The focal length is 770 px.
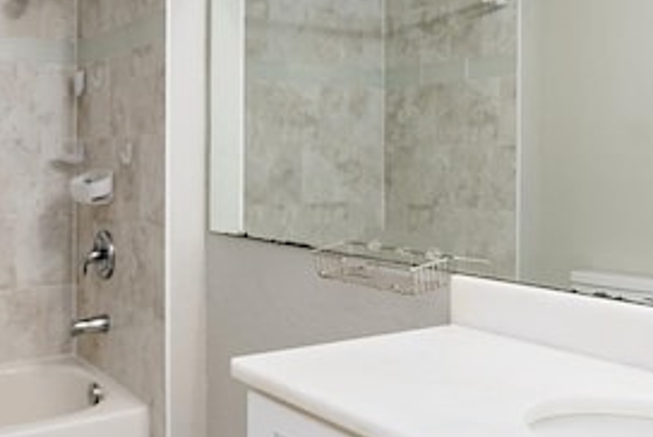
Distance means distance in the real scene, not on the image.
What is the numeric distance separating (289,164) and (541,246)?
931mm

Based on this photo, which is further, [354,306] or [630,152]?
[354,306]

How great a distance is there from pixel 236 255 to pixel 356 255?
54 centimetres

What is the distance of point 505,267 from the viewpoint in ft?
5.28

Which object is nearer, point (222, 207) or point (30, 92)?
point (222, 207)

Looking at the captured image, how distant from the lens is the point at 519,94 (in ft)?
5.27

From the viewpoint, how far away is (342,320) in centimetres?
204

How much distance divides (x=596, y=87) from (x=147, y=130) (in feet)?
5.05

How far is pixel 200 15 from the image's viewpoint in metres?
2.46

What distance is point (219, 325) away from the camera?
2475 millimetres

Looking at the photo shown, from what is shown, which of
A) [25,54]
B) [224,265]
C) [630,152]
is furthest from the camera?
[25,54]

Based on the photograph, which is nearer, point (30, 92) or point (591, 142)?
point (591, 142)

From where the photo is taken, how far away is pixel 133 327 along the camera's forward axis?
106 inches

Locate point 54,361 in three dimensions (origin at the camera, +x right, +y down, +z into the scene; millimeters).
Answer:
(-1101, 571, 3063)

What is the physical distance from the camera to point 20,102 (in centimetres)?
294

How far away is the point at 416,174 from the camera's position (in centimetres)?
187

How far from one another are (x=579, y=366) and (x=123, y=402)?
173cm

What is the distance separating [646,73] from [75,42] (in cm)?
235

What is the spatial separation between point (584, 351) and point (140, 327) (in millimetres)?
1636

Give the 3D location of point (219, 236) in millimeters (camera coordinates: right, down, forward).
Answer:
(-349, 55, 2474)

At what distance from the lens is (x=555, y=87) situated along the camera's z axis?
5.03 feet

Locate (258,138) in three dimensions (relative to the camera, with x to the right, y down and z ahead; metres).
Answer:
(-0.22, -0.25, 2.38)

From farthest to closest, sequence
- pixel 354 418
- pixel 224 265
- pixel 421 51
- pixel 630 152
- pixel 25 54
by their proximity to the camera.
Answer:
pixel 25 54, pixel 224 265, pixel 421 51, pixel 630 152, pixel 354 418
